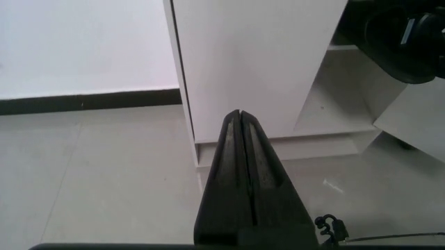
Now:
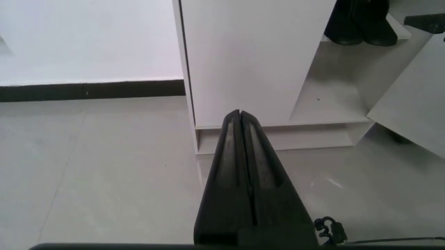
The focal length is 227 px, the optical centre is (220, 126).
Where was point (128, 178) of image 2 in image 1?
[126, 194]
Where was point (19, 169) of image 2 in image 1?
[13, 187]
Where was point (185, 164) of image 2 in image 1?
[184, 178]
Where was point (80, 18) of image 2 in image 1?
[71, 29]
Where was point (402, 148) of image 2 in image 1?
[410, 156]
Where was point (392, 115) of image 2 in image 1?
[401, 126]
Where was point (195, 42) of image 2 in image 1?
[190, 58]
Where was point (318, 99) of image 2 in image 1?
[322, 108]
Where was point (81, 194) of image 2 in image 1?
[77, 212]
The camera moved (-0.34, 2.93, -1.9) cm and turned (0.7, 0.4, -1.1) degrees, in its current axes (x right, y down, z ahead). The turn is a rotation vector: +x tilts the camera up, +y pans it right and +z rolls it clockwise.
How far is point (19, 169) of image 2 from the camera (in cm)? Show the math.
In image 1: (13, 187)
Lens distortion: small
Corrected for the turn = (13, 187) rotated by (-0.7, -0.4, 1.1) degrees = (8, 186)
Shift in y = 186 - 169 = 17 px
Pixels from centre = 186 - 126 = 60 px
Depth = (focal length × move down - pixels from centre × move ahead) / shift = (227 × 2.93 - 60 × (-1.9)) / 17 = (665.11 - (-114)) / 17 = 779.11 / 17 = 45.8 cm
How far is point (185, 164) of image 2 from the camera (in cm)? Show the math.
In image 1: (184, 178)
Lens distortion: small
Corrected for the turn = (184, 178) rotated by (-0.7, -0.4, 1.1) degrees = (181, 180)
Shift in y = 180 - 164 = 16 px
Pixels from centre = 180 - 126 = 54 px
Depth = (focal length × move down - pixels from centre × move ahead) / shift = (227 × 2.93 - 54 × (-1.9)) / 16 = (665.11 - (-102.6)) / 16 = 767.71 / 16 = 48.0 cm
